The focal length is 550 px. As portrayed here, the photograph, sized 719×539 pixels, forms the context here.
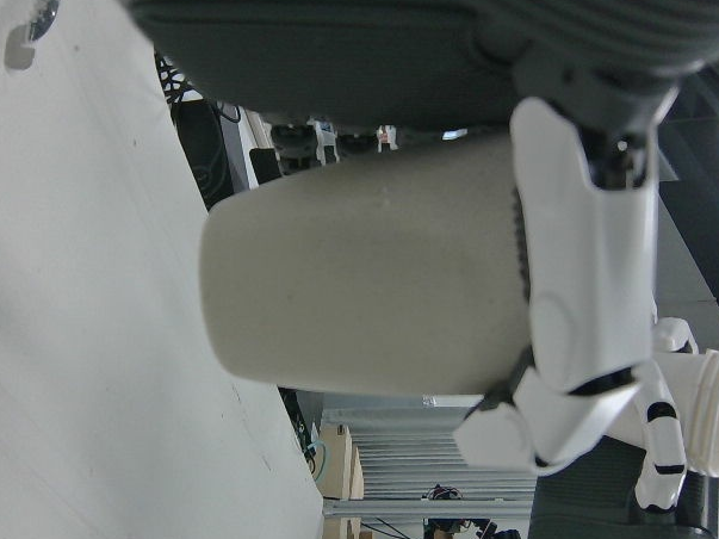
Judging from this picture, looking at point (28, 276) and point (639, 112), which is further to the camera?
point (28, 276)

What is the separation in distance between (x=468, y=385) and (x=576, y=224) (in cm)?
4.2

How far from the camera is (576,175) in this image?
75mm

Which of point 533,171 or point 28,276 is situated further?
point 28,276

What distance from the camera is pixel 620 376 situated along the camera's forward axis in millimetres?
87

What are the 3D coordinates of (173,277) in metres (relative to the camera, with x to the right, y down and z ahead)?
(-0.206, 0.009, 0.609)

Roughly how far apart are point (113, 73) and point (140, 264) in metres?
0.18

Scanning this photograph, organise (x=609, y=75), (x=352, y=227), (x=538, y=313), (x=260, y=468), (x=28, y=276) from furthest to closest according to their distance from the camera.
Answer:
(x=260, y=468), (x=28, y=276), (x=352, y=227), (x=538, y=313), (x=609, y=75)

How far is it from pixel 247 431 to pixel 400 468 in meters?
1.08

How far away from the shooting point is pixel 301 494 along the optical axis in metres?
1.08

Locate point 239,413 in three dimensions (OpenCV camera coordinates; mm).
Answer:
(-171, 204, 782)

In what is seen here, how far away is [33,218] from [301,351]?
1.201 feet

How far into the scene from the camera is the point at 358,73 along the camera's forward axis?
84 mm

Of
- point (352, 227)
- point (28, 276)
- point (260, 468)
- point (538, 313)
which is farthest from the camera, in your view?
point (260, 468)

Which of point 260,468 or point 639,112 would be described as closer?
point 639,112

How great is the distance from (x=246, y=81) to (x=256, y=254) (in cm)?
4.2

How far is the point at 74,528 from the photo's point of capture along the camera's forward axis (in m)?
0.43

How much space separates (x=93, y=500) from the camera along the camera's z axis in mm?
452

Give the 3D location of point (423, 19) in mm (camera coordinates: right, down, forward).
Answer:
(9, -33, 73)

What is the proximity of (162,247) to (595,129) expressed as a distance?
574 millimetres

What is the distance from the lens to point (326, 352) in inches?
4.57

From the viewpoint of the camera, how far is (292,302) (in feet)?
0.39

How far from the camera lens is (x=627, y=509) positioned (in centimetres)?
31.3
